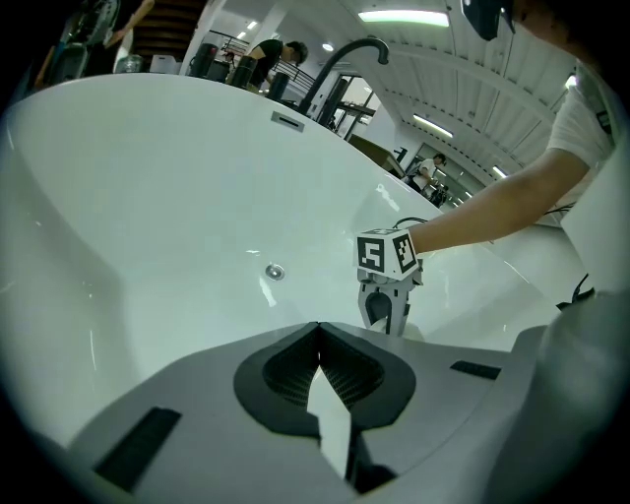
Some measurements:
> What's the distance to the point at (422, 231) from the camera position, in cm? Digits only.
24.5
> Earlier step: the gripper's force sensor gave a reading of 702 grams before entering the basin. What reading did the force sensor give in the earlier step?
702 grams
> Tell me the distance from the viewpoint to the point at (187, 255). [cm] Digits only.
33.8
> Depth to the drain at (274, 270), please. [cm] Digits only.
49.4
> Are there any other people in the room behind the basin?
Yes, in the background.
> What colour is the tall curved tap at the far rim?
The tap is black.
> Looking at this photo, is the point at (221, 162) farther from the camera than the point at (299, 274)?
no
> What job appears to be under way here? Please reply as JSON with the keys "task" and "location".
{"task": "possibly cleaning or wiping a basin with hand-held grippers", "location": "inside a large white tub-like basin"}
